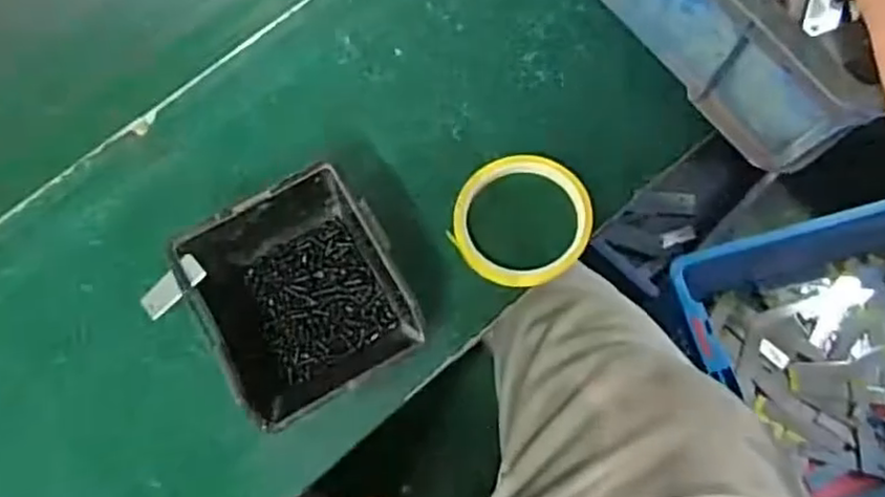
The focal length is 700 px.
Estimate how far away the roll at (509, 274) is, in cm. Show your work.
Endpoints: (446, 231), (592, 231)
Physical size ≈ 10.2 cm
Size in pixels = 592 - 446 = 146 px
Depth = focal length * physical size / size in pixels = 700 * 10.2 / 146 = 48.9 cm
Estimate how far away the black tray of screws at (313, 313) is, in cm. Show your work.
Endpoints: (241, 202), (347, 384)
Physical size ≈ 13.3 cm
Size in pixels = sqrt((347 - 241)^2 + (384 - 202)^2) = 211 px
Depth = focal length * physical size / size in pixels = 700 * 13.3 / 211 = 44.1 cm
